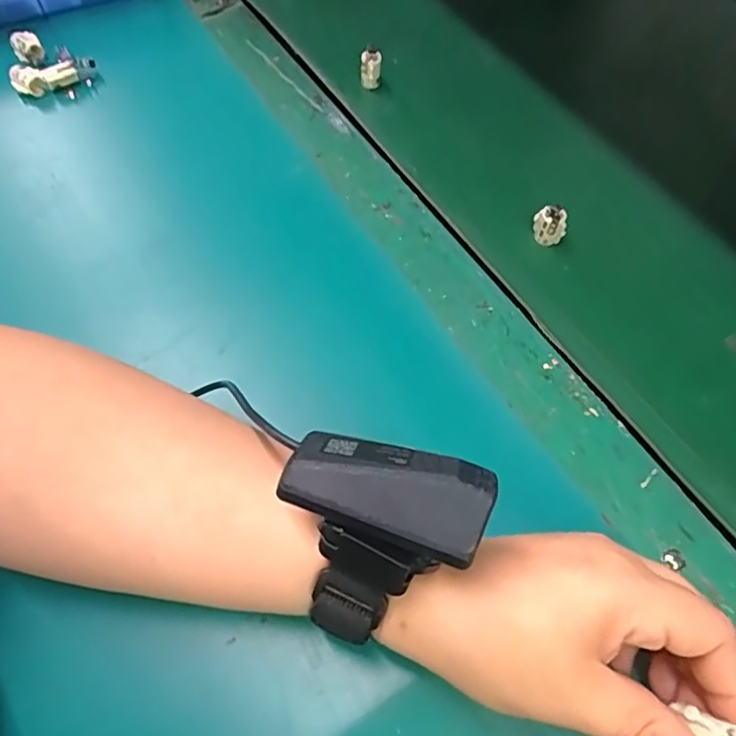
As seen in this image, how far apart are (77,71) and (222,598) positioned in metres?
0.391

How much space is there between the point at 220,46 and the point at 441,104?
0.578 ft

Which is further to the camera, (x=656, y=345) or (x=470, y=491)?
(x=656, y=345)

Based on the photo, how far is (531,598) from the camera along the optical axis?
19.8 cm

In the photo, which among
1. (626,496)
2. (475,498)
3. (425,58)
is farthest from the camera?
(425,58)

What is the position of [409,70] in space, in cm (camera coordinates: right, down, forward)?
(3.3, -23.3, 45.8)

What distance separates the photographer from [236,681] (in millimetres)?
252

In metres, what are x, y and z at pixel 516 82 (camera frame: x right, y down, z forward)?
(0.117, -0.225, 0.461)

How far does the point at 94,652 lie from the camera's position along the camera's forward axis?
256mm

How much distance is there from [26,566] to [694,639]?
0.250m

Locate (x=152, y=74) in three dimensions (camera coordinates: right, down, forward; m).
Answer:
(-0.159, -0.216, 0.431)

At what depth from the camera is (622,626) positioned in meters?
0.194

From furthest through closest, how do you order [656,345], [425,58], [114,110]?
1. [425,58]
2. [114,110]
3. [656,345]

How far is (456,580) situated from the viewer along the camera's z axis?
20.7 cm

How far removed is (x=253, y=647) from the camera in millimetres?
254

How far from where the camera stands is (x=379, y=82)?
0.442 m

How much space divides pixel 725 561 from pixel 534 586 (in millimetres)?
132

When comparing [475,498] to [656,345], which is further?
[656,345]

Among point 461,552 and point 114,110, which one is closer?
point 461,552

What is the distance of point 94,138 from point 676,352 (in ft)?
1.302

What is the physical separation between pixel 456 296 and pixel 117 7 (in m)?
0.385

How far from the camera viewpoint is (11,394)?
0.231 m

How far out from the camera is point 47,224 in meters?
0.376
